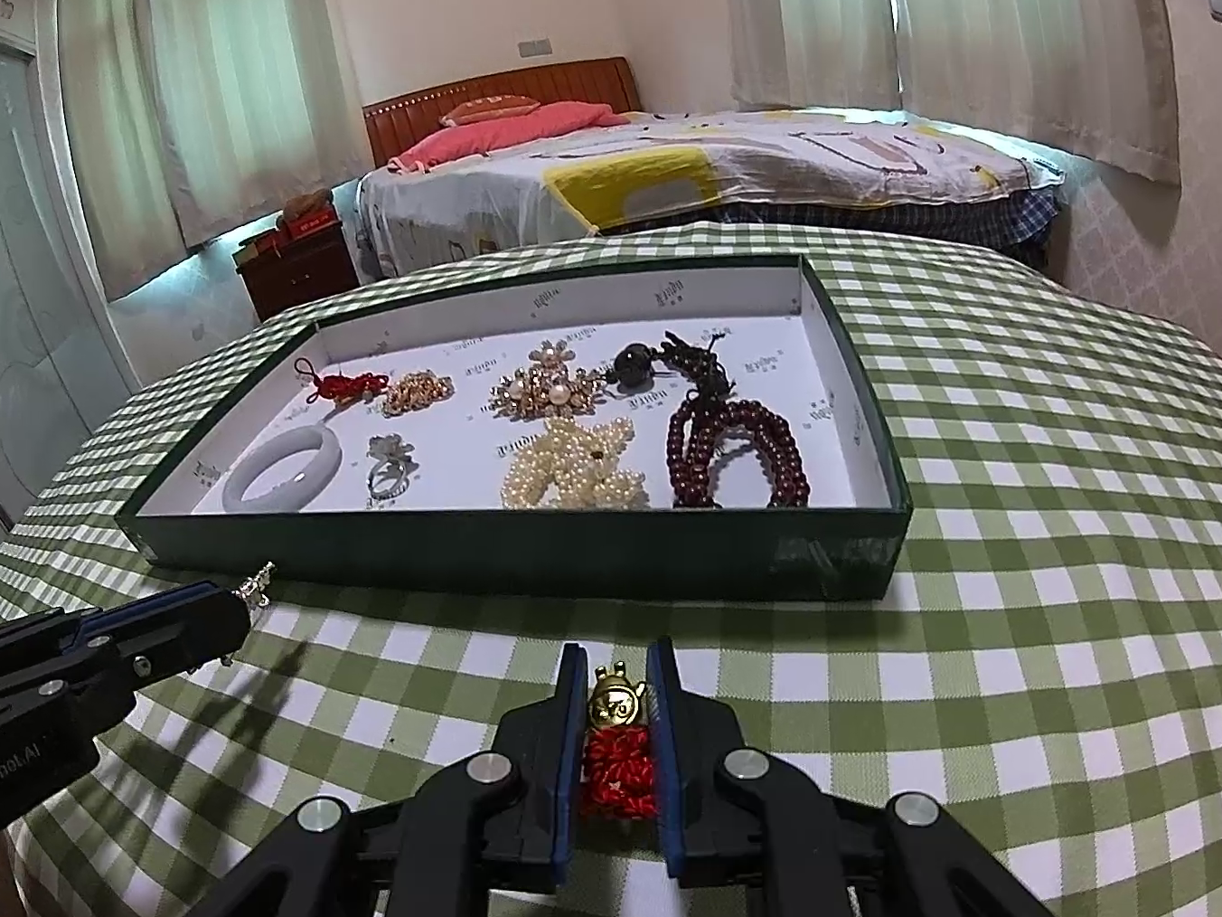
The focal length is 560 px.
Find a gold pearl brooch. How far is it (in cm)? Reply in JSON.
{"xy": [539, 391], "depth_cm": 23.8}
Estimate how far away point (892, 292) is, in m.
0.308
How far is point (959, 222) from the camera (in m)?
0.824
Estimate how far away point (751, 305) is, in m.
0.288
